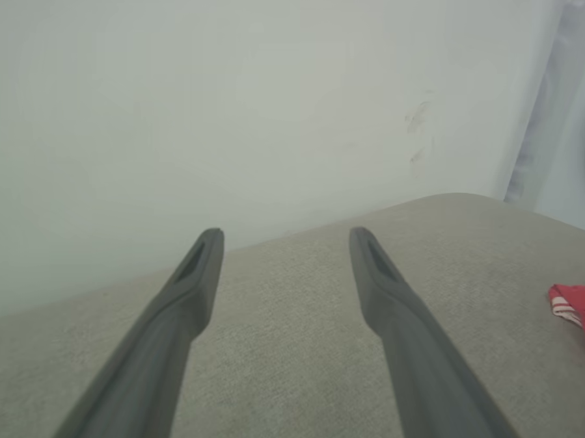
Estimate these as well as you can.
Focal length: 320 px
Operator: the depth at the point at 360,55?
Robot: 56 centimeters
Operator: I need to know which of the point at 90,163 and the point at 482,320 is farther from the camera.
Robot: The point at 90,163
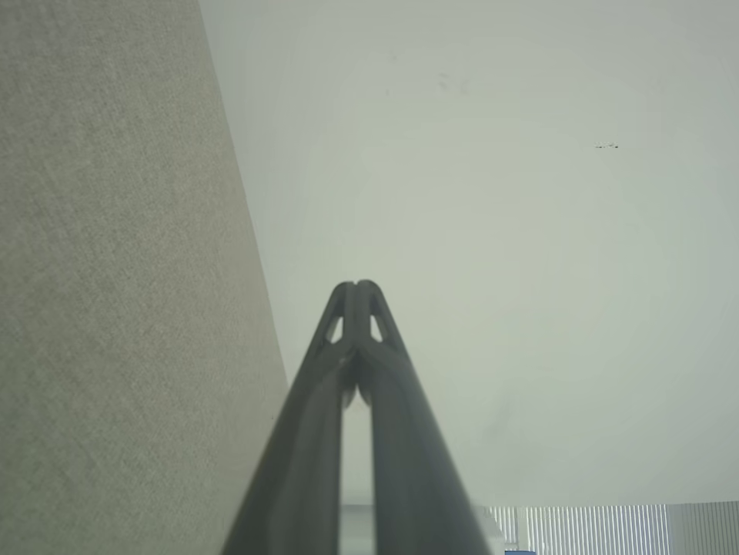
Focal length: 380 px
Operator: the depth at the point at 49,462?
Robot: 16 centimeters
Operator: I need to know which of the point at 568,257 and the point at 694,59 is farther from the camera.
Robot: The point at 568,257
